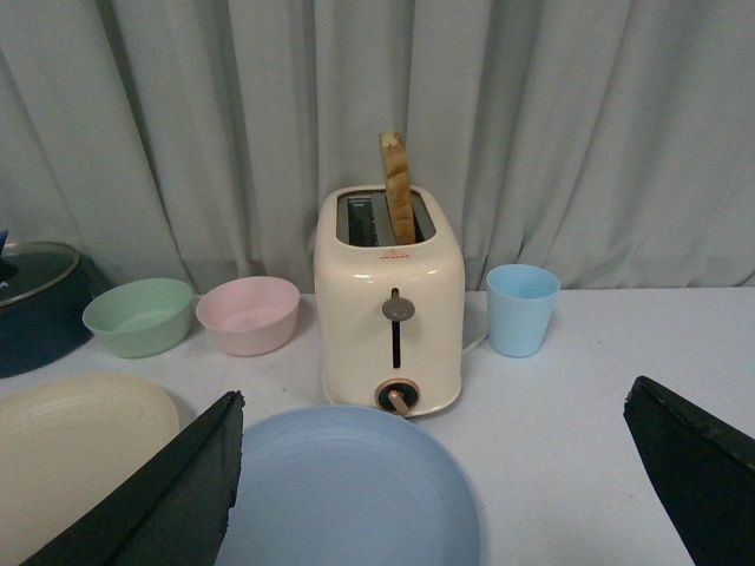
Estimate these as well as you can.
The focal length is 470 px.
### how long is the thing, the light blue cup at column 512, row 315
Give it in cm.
around 10.3 centimeters

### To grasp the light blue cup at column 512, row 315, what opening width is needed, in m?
around 0.066 meters

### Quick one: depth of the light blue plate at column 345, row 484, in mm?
around 372 millimeters

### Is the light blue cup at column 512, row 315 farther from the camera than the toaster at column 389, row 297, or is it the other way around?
the light blue cup

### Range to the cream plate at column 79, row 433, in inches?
around 16.8 inches

